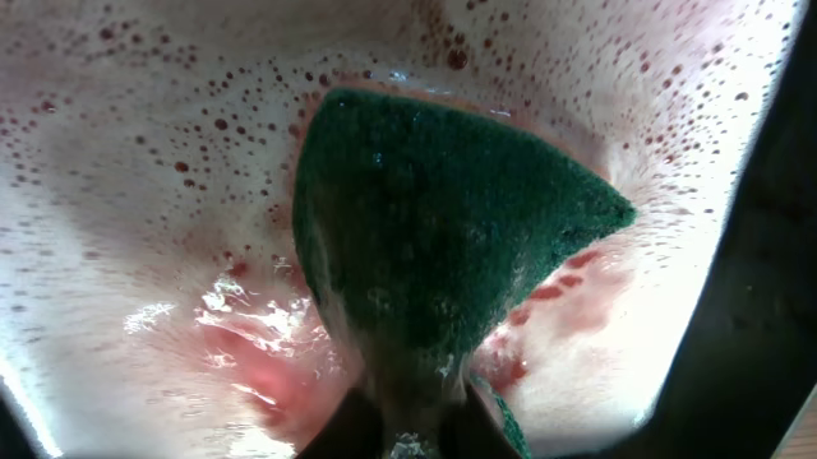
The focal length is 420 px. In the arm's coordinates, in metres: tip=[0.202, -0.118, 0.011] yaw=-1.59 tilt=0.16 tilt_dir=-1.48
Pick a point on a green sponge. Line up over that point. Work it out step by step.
Green sponge: pixel (447, 208)
Where the gripper would land: (400, 339)
Gap right in the image ≈ 0.006 m
Gap up in the image ≈ 0.044 m
Image right, in the arm's axes = (cos(yaw), sin(yaw)) = (cos(-1.59), sin(-1.59)) = (-0.019, -1.000)
Image up, in the arm's axes = (-sin(yaw), cos(yaw)) = (1.000, -0.019)
Move = gap right × image right + gap up × image up = 0.006 × (-0.019, -1.000) + 0.044 × (1.000, -0.019) = (0.044, -0.007) m
New position = tip + move = (0.202, -0.118) + (0.044, -0.007) = (0.246, -0.125) m
Length of the move = √(0.044² + (-0.007)²) = 0.045 m
Lined up before the move (within 0.02 m)? 0.045 ≥ 0.02, so no
